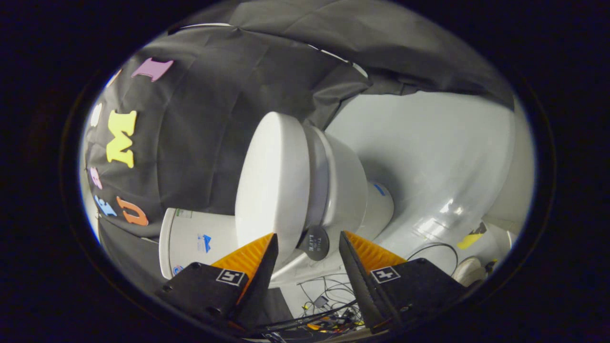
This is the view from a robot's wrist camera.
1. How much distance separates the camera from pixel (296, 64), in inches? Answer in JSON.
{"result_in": 25.9}
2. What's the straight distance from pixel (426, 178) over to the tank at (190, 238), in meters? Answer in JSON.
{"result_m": 0.841}
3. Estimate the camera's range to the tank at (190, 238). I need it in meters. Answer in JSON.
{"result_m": 0.361}
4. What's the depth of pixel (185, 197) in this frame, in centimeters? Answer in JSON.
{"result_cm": 81.1}
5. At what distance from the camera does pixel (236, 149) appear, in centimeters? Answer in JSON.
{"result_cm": 87.5}
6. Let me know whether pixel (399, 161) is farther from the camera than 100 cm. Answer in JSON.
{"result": false}
